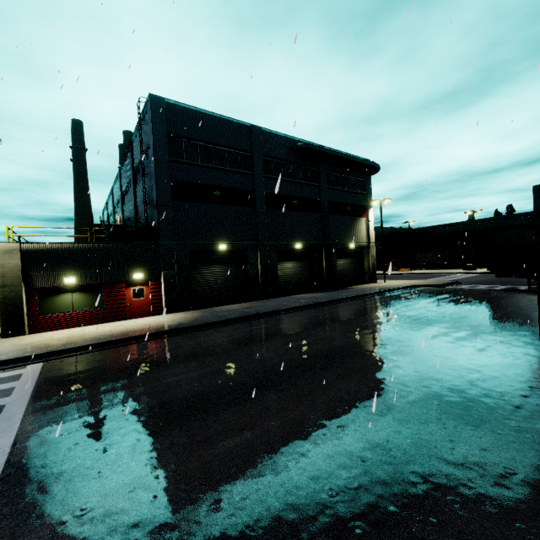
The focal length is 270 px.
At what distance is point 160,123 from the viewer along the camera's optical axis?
60.8ft

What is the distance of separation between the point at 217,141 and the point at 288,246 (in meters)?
10.6

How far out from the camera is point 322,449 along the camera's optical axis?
4.56 metres

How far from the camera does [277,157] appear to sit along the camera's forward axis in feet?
80.8

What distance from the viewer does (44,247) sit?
49.1ft

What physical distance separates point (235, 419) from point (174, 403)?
5.87 feet

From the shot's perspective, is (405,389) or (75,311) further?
(75,311)

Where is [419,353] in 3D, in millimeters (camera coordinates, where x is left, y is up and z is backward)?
(-4858, -2723, -8758)

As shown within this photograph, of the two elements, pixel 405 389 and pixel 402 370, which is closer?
pixel 405 389

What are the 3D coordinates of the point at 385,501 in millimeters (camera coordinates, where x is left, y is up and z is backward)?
(-1497, -3011, -3510)

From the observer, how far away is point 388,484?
12.4 ft

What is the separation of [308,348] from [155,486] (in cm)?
675

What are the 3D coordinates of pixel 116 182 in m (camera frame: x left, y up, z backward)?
(20.00, 11.34, -35.06)

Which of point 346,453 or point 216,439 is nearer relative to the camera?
point 346,453

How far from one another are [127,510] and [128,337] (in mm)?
9903

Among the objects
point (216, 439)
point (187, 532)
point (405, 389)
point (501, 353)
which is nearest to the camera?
point (187, 532)

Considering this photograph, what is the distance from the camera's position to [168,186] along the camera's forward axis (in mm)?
18734

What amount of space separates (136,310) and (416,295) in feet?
69.1

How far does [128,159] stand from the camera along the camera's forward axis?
2691cm

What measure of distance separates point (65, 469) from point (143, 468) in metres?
1.34

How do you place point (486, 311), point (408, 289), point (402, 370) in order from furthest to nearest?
point (408, 289) → point (486, 311) → point (402, 370)

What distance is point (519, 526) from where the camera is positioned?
3.08 m

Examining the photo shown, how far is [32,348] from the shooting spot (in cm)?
1153
